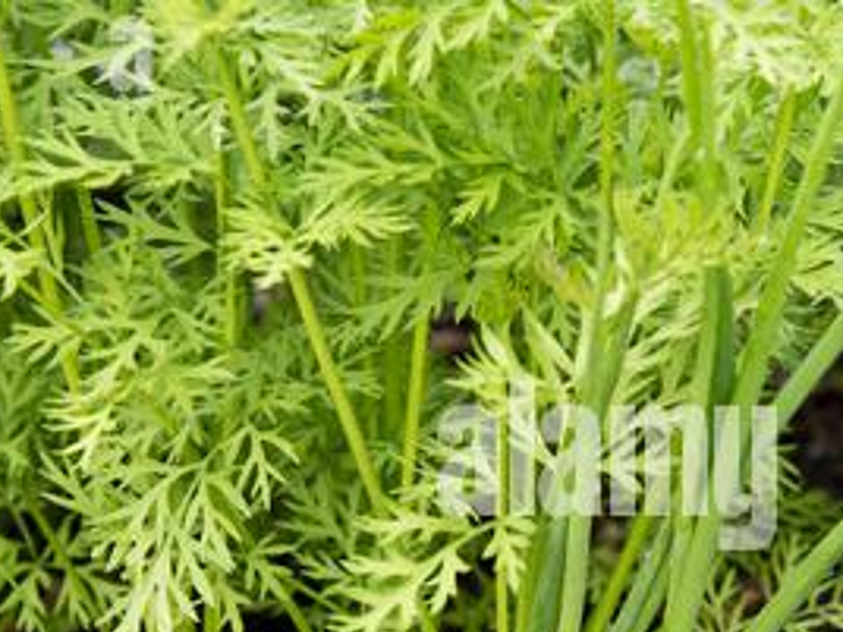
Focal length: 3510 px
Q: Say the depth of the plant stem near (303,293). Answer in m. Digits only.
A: 1.2
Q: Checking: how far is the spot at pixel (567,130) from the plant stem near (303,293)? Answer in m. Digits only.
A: 0.1
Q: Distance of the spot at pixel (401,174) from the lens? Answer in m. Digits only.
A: 1.2
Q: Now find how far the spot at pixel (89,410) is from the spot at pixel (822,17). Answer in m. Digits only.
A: 0.3
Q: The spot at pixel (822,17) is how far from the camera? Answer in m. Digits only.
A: 1.2
